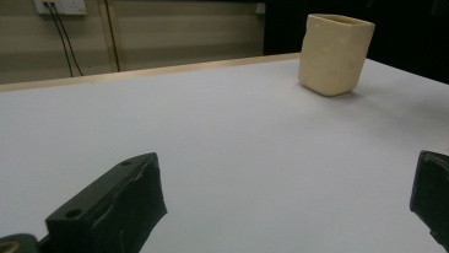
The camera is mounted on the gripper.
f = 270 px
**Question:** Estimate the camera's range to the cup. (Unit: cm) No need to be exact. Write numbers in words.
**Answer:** Thirty-seven centimetres.

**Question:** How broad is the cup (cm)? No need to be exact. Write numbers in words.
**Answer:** Ten centimetres.

